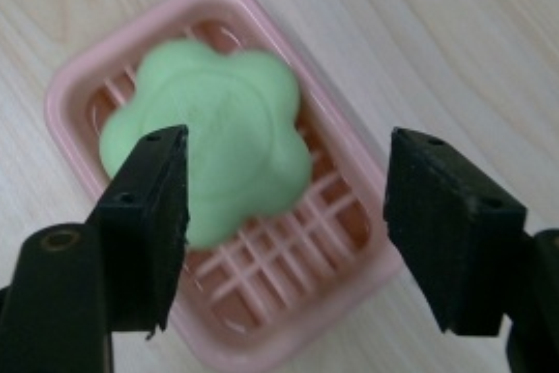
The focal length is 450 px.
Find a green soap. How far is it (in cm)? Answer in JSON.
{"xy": [224, 94], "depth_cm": 13.4}
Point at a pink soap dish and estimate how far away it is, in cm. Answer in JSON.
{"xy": [272, 287], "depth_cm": 16.2}
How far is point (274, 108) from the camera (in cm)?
13.6
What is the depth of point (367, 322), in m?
0.173
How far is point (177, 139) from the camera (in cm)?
9.4
